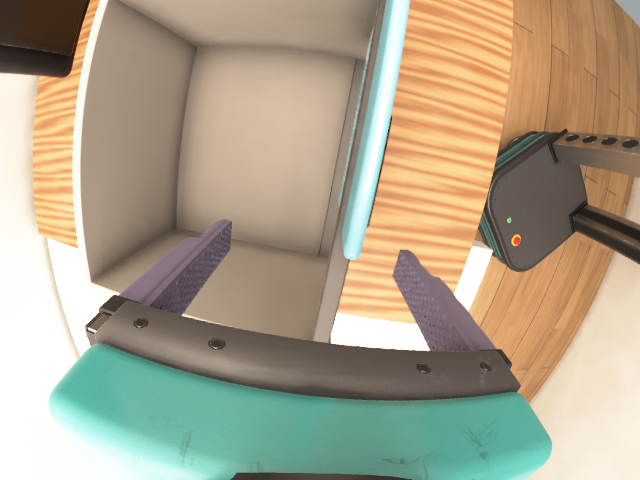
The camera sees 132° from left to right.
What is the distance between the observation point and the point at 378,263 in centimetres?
44.7

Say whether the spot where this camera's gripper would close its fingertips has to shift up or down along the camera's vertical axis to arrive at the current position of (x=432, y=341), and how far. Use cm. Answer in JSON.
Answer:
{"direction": "down", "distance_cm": 4.6}

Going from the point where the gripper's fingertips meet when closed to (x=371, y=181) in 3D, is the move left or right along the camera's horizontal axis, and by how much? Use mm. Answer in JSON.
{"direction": "right", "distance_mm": 32}

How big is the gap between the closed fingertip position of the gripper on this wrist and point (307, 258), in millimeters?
211

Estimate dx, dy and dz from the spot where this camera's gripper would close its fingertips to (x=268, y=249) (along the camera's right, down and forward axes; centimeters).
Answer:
(-7.5, 0.7, 21.4)

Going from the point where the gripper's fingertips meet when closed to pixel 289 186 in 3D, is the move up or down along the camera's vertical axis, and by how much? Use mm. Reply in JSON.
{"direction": "up", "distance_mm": 86}

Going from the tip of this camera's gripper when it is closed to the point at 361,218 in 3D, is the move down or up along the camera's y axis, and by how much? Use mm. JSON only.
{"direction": "up", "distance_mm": 19}

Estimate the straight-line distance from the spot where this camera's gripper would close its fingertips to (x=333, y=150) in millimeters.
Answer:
224

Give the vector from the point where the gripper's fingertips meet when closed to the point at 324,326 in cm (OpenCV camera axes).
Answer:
(0.8, 6.7, 2.3)

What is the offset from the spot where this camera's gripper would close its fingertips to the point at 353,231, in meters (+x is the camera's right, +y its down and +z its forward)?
(0.023, -0.012, -0.051)

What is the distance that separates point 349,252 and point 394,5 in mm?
149

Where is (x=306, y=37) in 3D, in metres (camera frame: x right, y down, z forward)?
(-0.017, -0.251, 0.281)

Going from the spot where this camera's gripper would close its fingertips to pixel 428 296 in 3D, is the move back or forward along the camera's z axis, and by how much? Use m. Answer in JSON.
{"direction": "back", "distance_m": 0.062}

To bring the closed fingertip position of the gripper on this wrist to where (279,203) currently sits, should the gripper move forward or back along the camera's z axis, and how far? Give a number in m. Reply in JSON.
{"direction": "forward", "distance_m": 0.206}

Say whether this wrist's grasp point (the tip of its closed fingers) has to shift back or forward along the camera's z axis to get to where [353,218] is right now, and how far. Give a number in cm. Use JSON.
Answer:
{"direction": "back", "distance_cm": 5.3}

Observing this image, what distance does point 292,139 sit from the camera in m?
0.382

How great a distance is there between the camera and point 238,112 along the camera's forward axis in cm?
37.0

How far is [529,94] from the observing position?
0.952 metres
